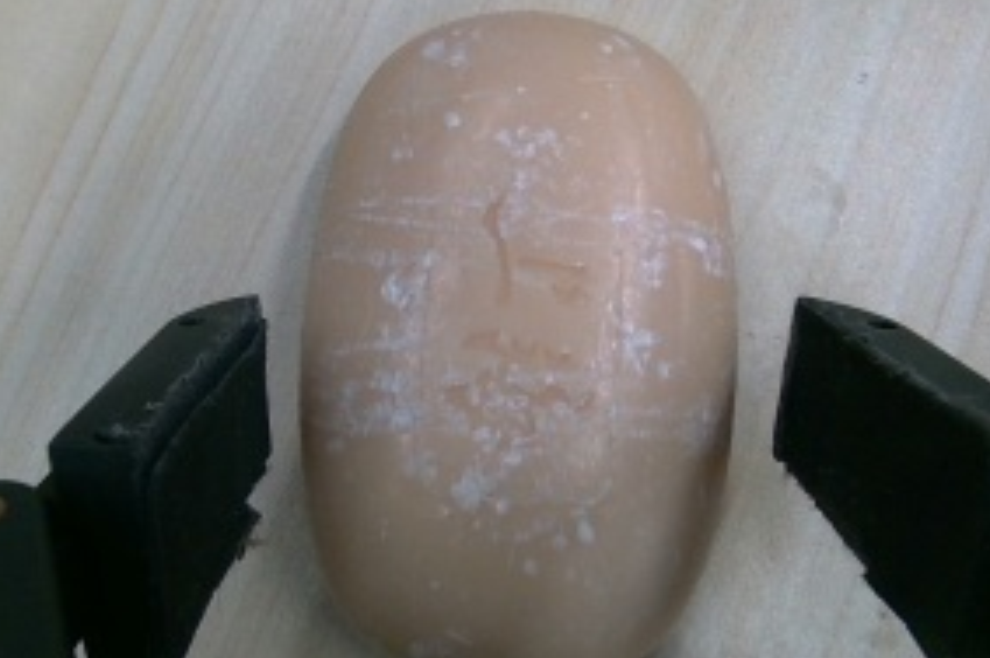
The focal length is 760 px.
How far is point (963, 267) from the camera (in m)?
0.121
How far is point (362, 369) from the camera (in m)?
0.096
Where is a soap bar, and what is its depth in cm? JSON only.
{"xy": [515, 379], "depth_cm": 9.3}
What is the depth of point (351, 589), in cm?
9.6
